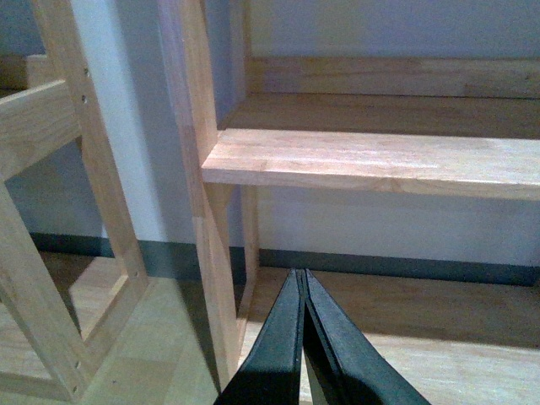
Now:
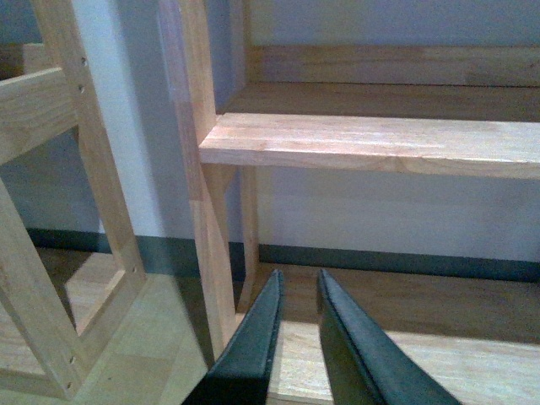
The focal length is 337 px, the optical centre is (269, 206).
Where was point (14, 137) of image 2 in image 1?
[20, 151]
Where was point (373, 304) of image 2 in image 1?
[371, 308]
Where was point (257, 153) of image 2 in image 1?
[258, 173]
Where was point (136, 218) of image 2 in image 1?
[138, 224]
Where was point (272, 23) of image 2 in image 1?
[272, 34]
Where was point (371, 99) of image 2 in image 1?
[369, 112]
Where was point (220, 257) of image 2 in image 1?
[222, 269]
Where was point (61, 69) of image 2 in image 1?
[64, 81]
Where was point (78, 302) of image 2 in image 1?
[83, 307]
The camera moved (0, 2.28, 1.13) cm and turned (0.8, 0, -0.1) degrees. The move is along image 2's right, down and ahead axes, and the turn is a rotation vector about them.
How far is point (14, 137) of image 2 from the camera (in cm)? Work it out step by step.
Same point in image 1: (20, 151)
Lens distortion: small
With the camera's turn undone = (20, 151) rotated by (-0.8, 0, 0.1) degrees = (21, 155)
Shift in y = 155 - 137 = 18 px
Pixels from centre = 155 - 206 = -51 px
Depth = (focal length * move down - pixels from centre * move ahead) / shift = (337 * 2.28 - (-51) * 1.13) / 18 = (768.36 - (-57.63)) / 18 = 825.99 / 18 = 45.9 cm
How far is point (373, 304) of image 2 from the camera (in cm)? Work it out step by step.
Same point in image 1: (371, 308)
Lens distortion: small
With the camera's turn undone = (371, 308) rotated by (-0.8, 0, 0.1) degrees = (371, 313)
Shift in y = 313 - 304 = 9 px, too small to triangulate
Depth ~ 67.7 cm
